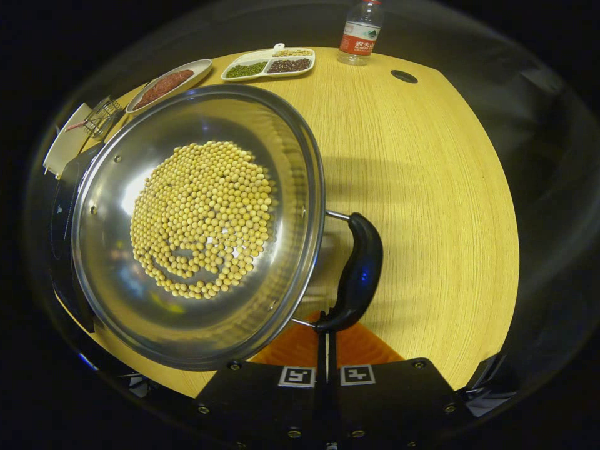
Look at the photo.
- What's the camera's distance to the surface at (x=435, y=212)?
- ~18.3 cm.
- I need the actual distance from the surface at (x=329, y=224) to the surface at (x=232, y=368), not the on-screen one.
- ~15.4 cm.
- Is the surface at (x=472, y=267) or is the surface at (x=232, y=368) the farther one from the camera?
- The surface at (x=472, y=267).
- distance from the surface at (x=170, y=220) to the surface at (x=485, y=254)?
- ~37.4 cm.
